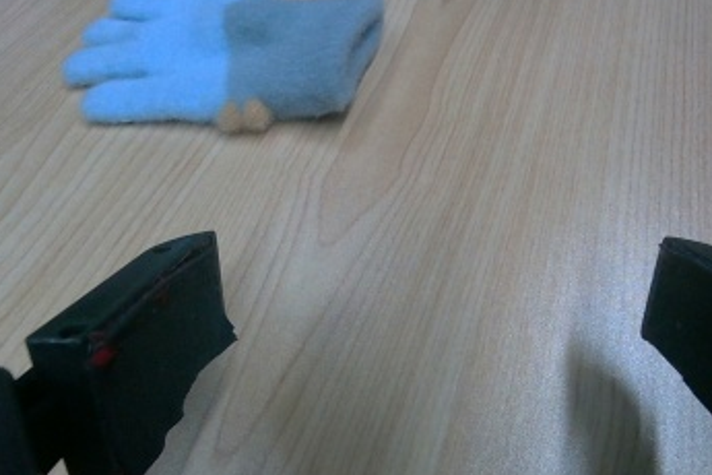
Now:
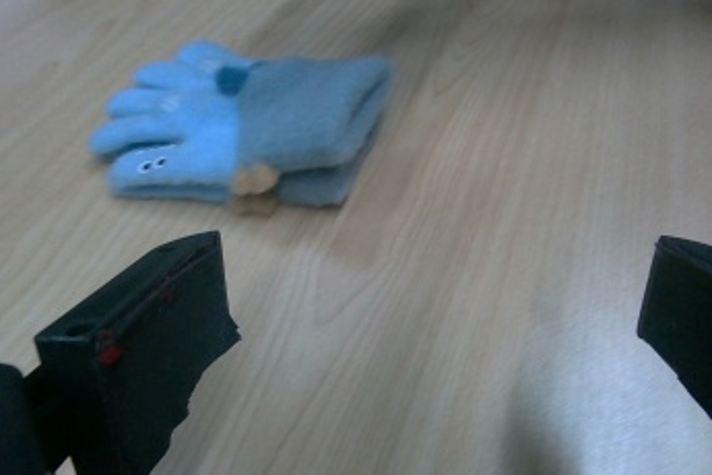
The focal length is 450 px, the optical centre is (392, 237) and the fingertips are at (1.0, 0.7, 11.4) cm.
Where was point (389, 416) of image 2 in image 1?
[406, 340]
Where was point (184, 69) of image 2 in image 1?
out of view
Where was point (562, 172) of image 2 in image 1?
[591, 76]
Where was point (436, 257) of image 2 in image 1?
[452, 169]
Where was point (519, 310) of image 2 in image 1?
[548, 222]
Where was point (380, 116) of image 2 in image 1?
[383, 31]
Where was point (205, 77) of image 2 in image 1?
[188, 5]
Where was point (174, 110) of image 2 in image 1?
[155, 40]
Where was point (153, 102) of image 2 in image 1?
[131, 31]
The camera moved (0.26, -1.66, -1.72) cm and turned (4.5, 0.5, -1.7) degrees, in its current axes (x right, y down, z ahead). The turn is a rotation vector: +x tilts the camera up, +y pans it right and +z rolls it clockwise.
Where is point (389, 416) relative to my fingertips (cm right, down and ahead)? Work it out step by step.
In image 1: (406, 340)
Lens distortion: small
Corrected for the turn = (406, 340) rotated by (-4.5, -0.5, 1.7) degrees = (399, 378)
Shift in y = 378 - 416 = -38 px
Pixels from centre = 378 - 237 = 141 px
Depth = (focal length * move down - pixels from centre * move ahead) / shift = (450 * (-1.66) - 141 * (-1.72)) / (-38) = (-747 - (-242.52)) / (-38) = -504.48 / (-38) = 13.3 cm
Right of the camera = (x - centre x) * depth / focal length = (389 - 392) * 13.3 / 450 = -0.1 cm
Down from the camera = (y - centre y) * depth / focal length = (416 - 237) * 13.3 / 450 = 5.3 cm
From the fingertips = (right, down, depth) - fingertips = (-0.1, 5.3, 13.3) - (1.0, 0.7, 11.4) = (-1.1, 4.6, 1.9) cm
Between the fingers? no
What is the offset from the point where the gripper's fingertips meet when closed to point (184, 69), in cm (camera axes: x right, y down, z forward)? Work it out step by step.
In image 1: out of view, so can't triangulate
Estimated depth ~ 20.8 cm
Right of the camera ~ -9.7 cm
Down from the camera ~ -7.9 cm
From the fingertips = (right, down, depth) - fingertips = (-9.7, -7.9, 20.8) - (1.0, 0.7, 11.4) = (-10.7, -8.6, 9.4) cm
Between the fingers? no
